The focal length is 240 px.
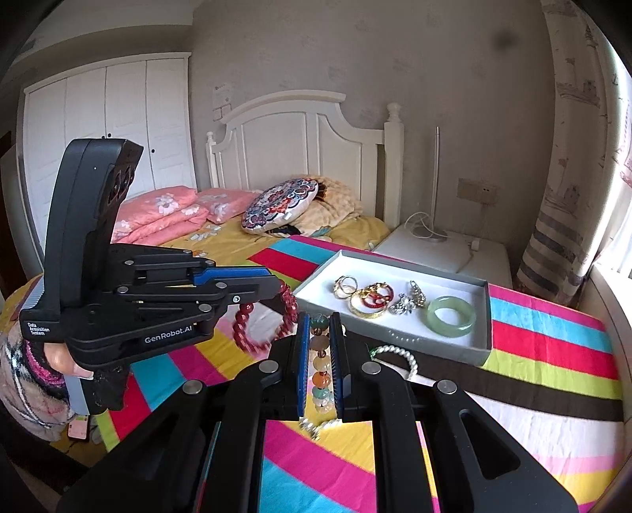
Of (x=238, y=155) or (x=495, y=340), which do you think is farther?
(x=238, y=155)

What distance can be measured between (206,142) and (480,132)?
2082mm

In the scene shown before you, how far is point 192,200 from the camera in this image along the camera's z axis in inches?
48.42

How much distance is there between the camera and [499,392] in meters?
0.201

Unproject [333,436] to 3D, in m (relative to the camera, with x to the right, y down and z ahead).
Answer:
(0.015, 0.174, 0.195)

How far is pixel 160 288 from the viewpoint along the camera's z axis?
0.387 ft

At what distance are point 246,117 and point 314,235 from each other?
41.22 inches

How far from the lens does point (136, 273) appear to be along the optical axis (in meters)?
0.136

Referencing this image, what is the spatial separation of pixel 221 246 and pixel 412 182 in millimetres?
914

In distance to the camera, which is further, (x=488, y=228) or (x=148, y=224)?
(x=148, y=224)

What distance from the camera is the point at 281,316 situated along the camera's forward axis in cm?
36.6

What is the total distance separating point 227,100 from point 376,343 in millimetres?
1963

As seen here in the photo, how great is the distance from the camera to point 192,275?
6.33 inches

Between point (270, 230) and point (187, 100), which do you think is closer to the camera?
point (270, 230)

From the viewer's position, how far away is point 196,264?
6.70 inches

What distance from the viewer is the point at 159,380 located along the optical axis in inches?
9.73

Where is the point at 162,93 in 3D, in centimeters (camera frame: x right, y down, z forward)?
(-145.6, -157.0, 151.9)
